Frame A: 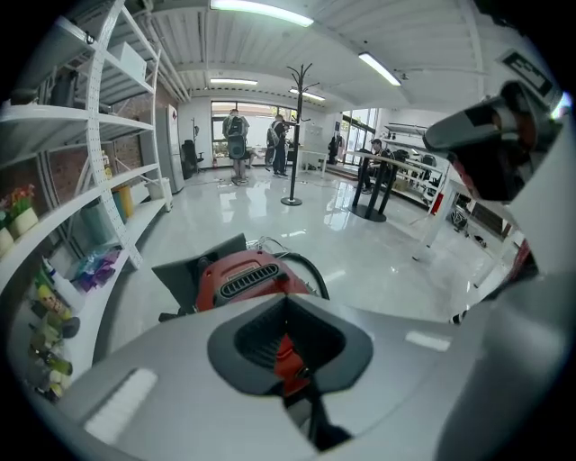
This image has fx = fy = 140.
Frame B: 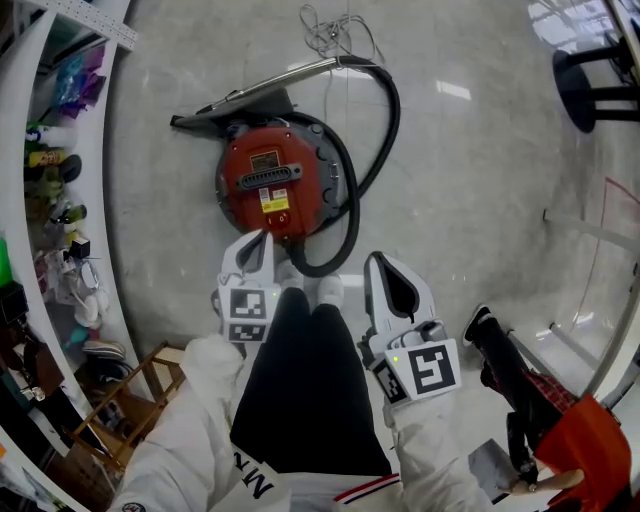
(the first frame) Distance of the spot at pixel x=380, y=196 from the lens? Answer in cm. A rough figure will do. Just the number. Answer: 266
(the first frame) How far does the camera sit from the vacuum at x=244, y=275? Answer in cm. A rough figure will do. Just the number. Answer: 22
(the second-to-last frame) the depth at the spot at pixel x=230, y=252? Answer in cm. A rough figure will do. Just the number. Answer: 36
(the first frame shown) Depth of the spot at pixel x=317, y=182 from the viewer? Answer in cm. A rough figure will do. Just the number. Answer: 306
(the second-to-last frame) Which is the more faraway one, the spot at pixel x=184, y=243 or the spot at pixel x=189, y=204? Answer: spot at pixel x=189, y=204
